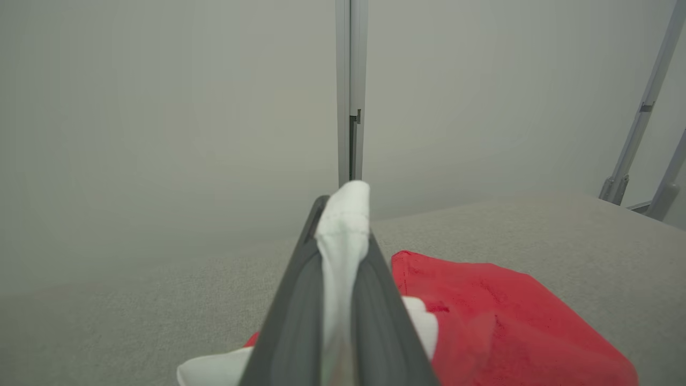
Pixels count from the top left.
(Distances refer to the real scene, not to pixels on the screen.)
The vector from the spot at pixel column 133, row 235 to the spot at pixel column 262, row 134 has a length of 36.9 cm.
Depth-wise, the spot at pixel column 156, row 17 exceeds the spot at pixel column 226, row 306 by 16.9 cm.
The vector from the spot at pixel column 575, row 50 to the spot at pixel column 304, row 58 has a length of 76.8 cm.
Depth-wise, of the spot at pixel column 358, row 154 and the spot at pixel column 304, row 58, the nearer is the spot at pixel column 304, row 58.
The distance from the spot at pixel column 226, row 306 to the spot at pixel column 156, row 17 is 49.7 cm.
